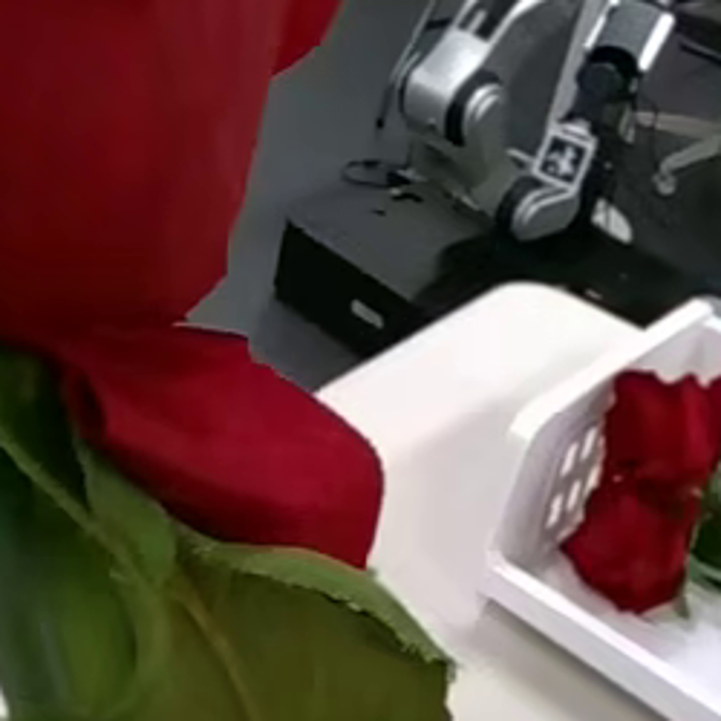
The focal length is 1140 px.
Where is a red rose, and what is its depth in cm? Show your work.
Position in the image: (627, 546)
Edge pixels: (615, 605), (639, 489)
Apparent span = sqrt((639 - 615)^2 + (605 - 489)^2) = 118 px
Actual span ≈ 7.2 cm
Depth = focal length * actual span / apparent span = 1140 * 7.2 / 118 = 69.6 cm
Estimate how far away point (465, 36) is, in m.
1.999
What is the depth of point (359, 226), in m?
2.401
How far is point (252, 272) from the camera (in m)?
2.603
